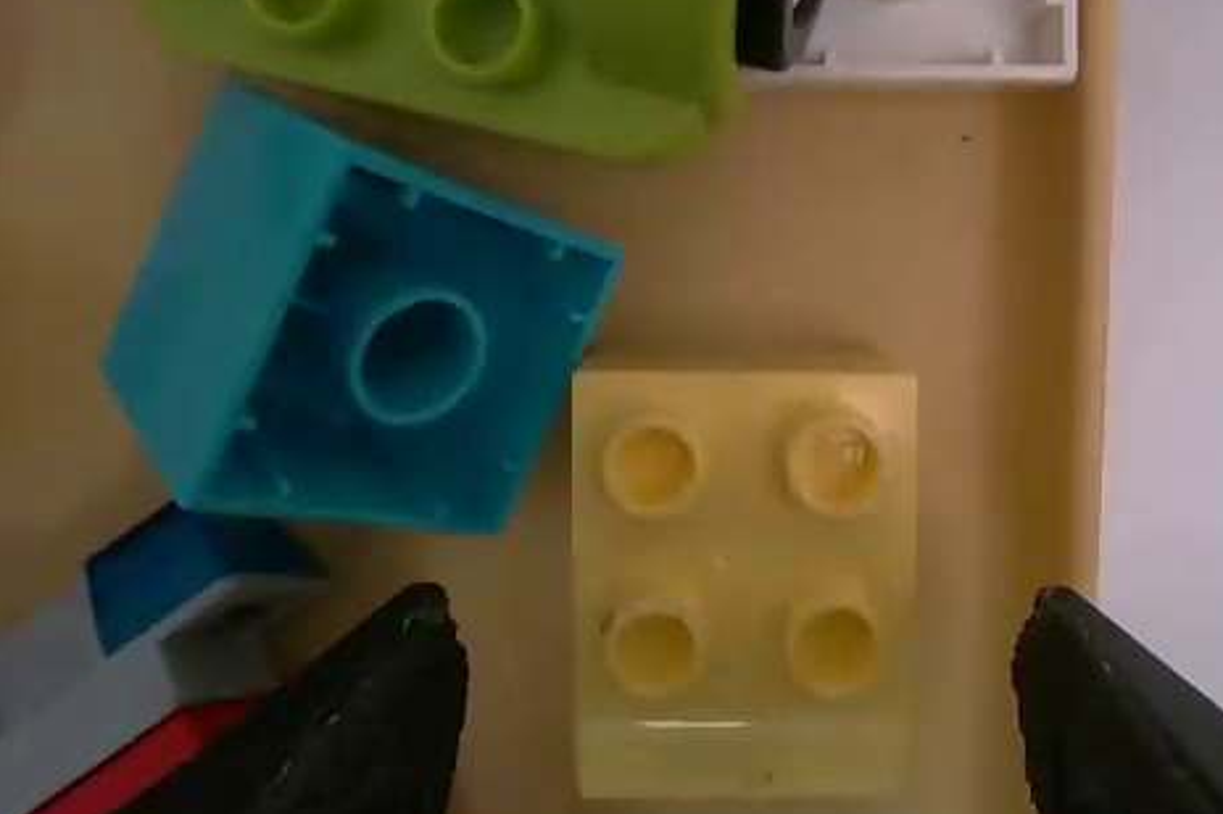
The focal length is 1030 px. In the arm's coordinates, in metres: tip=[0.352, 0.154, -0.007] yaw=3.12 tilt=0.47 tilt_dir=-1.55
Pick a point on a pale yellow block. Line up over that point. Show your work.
Pale yellow block: pixel (747, 538)
Spot straight below the gripper: (737, 639)
Offset right in the image ≈ 0.001 m
Offset up in the image ≈ 0.009 m
Image right, in the arm's axes = (cos(yaw), sin(yaw)) = (cos(3.12), sin(3.12)) = (-1.000, 0.022)
Image up, in the arm's axes = (-sin(yaw), cos(yaw)) = (-0.022, -1.000)
Move = offset right * image right + offset up * image up = 0.001 * (-1.000, 0.022) + 0.009 * (-0.022, -1.000) = (-0.001, -0.009) m
New position = tip + move = (0.352, 0.154) + (-0.001, -0.009) = (0.351, 0.145) m
Distance to move = sqrt((-0.001)^2 + (-0.009)^2) = 0.009 m
Lined up to begin with (within 0.02 m)? 0.009 < 0.02, so yes
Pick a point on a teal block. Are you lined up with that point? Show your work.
Teal block: pixel (230, 317)
Spot straight below the gripper: (737, 639)
Offset right in the image ≈ -0.043 m
Offset up in the image ≈ 0.030 m
Image right, in the arm's axes = (cos(yaw), sin(yaw)) = (cos(3.12), sin(3.12)) = (-1.000, 0.022)
Image up, in the arm's axes = (-sin(yaw), cos(yaw)) = (-0.022, -1.000)
Move = offset right * image right + offset up * image up = -0.043 * (-1.000, 0.022) + 0.030 * (-0.022, -1.000) = (0.042, -0.031) m
New position = tip + move = (0.352, 0.154) + (0.042, -0.031) = (0.394, 0.123) m
Distance to move = sqrt(0.042^2 + (-0.031)^2) = 0.052 m
Lined up (within 0.02 m)? 0.052 >= 0.02, so no
